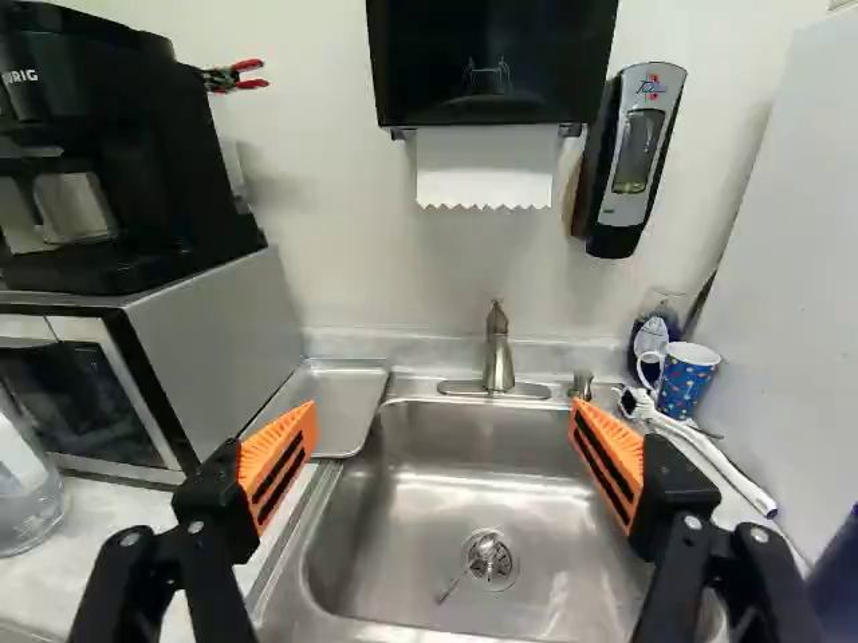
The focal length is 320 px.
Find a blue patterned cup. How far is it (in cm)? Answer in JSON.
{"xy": [689, 365], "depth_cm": 58.3}
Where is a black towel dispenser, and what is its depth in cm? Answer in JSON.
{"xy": [453, 60], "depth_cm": 39.0}
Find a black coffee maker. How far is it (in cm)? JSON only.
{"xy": [117, 204], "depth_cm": 46.3}
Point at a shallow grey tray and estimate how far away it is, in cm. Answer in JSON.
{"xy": [346, 389], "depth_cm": 75.2}
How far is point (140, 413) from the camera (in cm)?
43.3
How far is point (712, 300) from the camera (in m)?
0.627
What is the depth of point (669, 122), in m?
0.494
